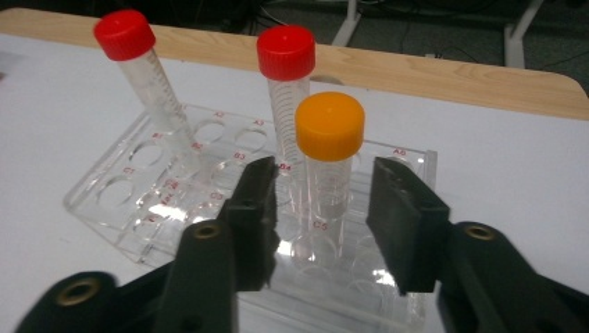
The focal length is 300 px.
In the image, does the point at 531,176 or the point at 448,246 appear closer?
the point at 448,246

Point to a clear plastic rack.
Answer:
(140, 194)

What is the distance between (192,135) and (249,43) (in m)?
0.26

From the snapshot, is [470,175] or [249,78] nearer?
[470,175]

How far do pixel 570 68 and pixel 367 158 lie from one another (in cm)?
159.1

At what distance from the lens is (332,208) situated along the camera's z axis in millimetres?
117

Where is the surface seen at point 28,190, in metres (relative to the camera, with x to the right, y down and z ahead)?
(-0.206, 0.019, 0.232)

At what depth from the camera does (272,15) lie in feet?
5.46

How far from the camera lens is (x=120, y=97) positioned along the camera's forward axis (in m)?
0.30

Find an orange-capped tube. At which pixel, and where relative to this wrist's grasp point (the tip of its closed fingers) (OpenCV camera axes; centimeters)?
(329, 128), offset (0.1, -1.7, -2.7)

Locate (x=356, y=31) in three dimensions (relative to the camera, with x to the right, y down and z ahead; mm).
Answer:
(313, -677, 1513)

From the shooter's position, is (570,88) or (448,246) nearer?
(448,246)

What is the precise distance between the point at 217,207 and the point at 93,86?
0.27 metres

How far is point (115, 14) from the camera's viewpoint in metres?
0.12

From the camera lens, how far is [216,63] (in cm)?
35.8

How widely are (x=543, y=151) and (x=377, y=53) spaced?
196mm

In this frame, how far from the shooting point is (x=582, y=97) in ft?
0.94

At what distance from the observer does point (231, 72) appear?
0.31 meters

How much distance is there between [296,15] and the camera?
1649 millimetres
